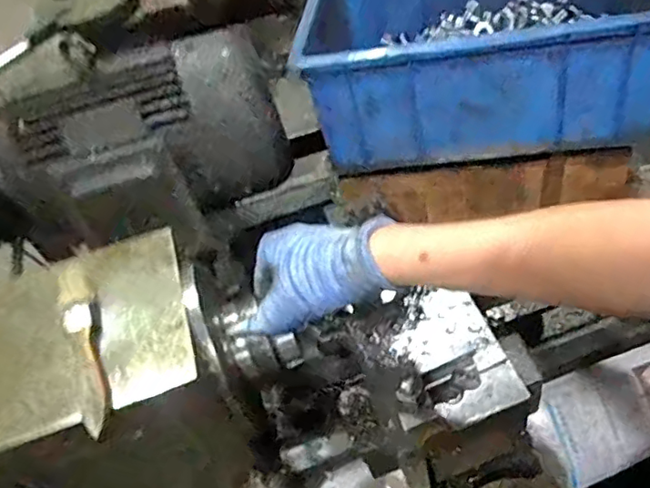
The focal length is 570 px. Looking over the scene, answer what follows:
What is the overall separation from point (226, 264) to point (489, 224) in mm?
479

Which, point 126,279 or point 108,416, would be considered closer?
point 108,416

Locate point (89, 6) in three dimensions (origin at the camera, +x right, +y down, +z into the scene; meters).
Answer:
(-0.441, -0.450, 1.304)

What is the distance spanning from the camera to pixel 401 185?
2.382 feet

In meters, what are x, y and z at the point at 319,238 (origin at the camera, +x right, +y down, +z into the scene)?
(0.000, -0.002, 0.401)

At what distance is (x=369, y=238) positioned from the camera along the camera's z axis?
376 millimetres

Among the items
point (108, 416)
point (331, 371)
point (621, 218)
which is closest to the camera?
point (621, 218)

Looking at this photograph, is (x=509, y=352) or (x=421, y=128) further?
(x=421, y=128)

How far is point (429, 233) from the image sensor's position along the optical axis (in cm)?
36.4

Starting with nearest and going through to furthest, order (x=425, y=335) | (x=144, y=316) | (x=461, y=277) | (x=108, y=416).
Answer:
(x=461, y=277), (x=108, y=416), (x=144, y=316), (x=425, y=335)

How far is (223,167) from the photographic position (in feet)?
2.415

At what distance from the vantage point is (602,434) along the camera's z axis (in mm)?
561

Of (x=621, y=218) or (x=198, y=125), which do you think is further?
(x=198, y=125)

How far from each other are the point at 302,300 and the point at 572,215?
180mm

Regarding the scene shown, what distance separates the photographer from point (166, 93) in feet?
2.327

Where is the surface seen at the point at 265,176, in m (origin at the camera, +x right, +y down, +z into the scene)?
(-0.066, -0.078, 0.749)

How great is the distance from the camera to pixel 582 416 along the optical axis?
57.1cm

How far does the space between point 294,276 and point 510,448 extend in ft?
0.770

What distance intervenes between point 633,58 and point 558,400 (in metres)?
0.360

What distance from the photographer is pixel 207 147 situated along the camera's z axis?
2.357 feet

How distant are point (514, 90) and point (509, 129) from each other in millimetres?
48

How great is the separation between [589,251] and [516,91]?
0.333 meters

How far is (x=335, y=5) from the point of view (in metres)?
0.878
